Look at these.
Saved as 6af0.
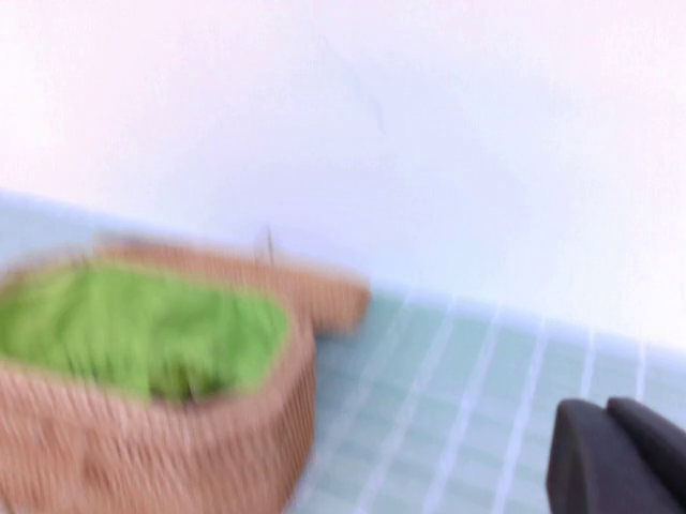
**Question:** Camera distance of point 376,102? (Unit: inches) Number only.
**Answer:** 25.3

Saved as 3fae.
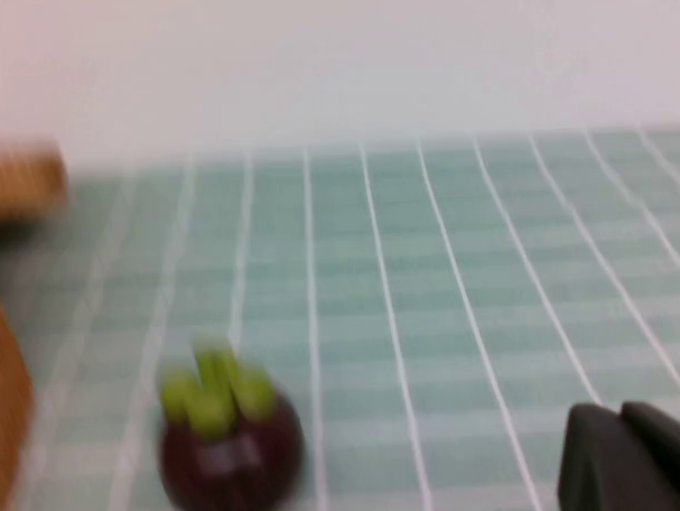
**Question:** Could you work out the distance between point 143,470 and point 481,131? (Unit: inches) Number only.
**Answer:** 15.8

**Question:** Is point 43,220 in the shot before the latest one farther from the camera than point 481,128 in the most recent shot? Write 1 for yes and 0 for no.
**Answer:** 1

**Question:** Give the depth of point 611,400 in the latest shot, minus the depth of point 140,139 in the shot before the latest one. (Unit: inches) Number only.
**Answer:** -16.8

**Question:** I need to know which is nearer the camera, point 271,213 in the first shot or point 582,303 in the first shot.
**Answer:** point 582,303 in the first shot

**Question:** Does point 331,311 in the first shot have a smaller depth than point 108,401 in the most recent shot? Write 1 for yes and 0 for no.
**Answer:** 0

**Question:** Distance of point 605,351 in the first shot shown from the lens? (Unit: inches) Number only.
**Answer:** 27.2

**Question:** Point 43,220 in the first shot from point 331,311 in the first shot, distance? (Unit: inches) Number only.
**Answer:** 20.0

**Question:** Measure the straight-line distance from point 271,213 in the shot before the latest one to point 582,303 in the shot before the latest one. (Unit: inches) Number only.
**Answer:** 14.0

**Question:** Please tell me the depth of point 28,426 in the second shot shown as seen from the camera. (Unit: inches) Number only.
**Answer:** 13.7

